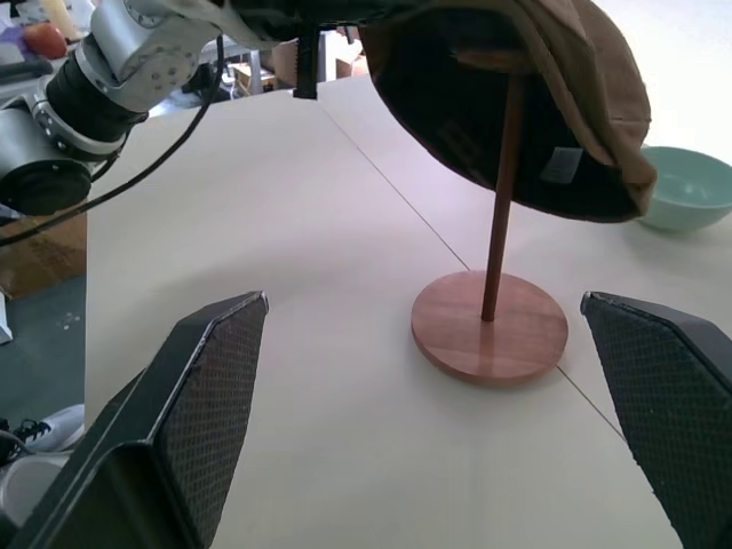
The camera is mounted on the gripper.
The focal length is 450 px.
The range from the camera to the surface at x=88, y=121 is 31.4 centimetres.
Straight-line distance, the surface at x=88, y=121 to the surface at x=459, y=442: 35.0 centimetres.
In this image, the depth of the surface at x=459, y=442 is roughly 32.7 centimetres.
